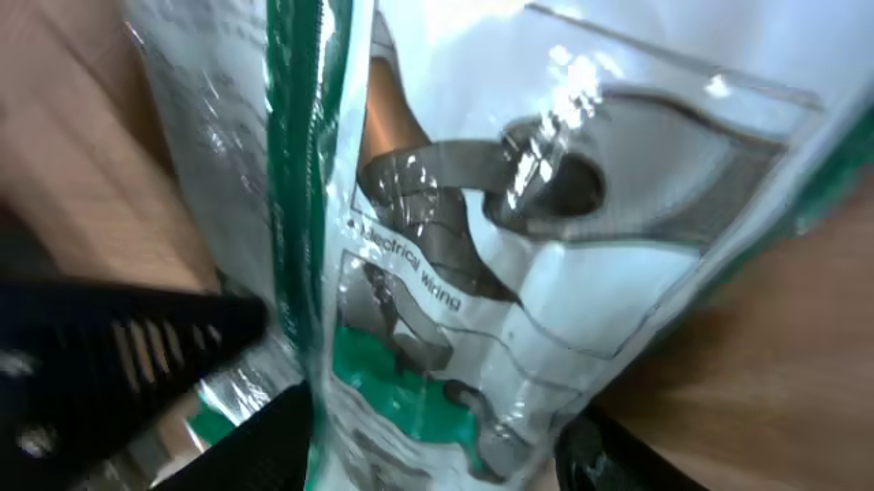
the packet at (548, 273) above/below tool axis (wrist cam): Up 0.04 meters.
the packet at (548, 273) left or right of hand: Right.
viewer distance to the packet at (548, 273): 0.07 meters.
